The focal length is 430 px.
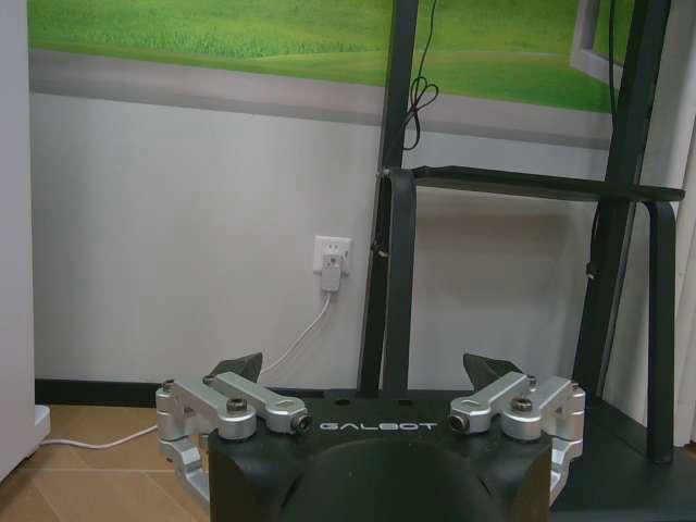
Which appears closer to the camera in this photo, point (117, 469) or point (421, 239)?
point (117, 469)

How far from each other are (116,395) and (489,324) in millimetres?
910

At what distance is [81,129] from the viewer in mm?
897

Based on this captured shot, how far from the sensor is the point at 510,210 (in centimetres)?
101.9

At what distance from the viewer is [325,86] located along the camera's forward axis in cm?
93.1

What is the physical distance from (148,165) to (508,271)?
34.27 inches

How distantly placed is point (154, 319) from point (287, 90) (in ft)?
1.956

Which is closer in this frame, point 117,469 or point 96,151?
point 117,469

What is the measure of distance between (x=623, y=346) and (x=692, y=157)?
1.457ft

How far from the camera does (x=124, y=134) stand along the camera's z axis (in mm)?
907

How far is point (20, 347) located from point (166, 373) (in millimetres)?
363

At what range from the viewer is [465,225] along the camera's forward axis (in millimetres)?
1014

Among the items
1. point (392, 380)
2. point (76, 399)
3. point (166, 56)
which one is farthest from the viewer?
point (76, 399)

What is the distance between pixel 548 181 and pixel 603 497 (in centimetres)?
52.2

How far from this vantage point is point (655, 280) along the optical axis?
2.625 ft

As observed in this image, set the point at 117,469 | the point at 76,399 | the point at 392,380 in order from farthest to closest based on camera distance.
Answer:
the point at 76,399 → the point at 117,469 → the point at 392,380

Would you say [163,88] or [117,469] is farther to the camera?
[163,88]

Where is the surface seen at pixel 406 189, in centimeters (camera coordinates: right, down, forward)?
(11.1, -12.9, 73.2)

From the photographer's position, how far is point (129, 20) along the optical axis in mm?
872

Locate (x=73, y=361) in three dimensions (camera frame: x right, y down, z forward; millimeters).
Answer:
(-619, 224, 977)

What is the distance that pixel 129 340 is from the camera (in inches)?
38.65

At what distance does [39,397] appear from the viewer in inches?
38.21

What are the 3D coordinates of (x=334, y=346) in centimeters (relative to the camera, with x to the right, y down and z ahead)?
(-1.7, 19.7, 102.8)
